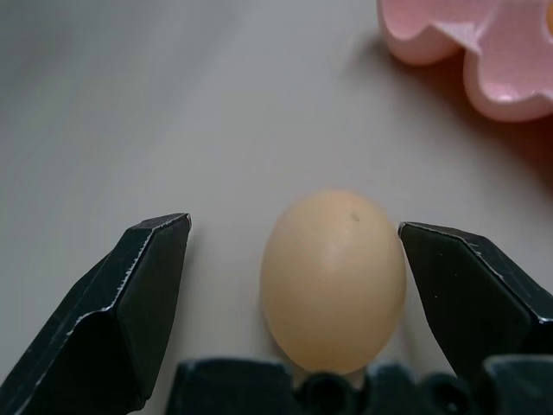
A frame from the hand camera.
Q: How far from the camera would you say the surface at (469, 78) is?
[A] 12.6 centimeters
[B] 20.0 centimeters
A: [A] 12.6 centimeters
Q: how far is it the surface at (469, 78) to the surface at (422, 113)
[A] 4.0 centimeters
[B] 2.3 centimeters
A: [B] 2.3 centimeters
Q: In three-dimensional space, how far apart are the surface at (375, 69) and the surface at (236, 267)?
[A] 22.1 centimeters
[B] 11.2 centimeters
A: [B] 11.2 centimeters
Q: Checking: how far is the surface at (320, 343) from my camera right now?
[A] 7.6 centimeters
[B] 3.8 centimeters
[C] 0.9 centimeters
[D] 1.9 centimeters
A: [A] 7.6 centimeters
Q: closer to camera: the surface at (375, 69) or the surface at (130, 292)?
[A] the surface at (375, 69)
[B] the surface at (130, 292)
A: [B] the surface at (130, 292)
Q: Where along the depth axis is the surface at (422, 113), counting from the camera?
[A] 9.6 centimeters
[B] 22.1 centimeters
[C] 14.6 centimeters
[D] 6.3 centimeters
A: [C] 14.6 centimeters
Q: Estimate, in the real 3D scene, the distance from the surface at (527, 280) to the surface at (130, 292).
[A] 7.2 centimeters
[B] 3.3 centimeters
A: [A] 7.2 centimeters
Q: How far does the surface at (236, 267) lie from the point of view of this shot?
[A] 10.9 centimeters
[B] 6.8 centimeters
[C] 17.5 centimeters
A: [A] 10.9 centimeters
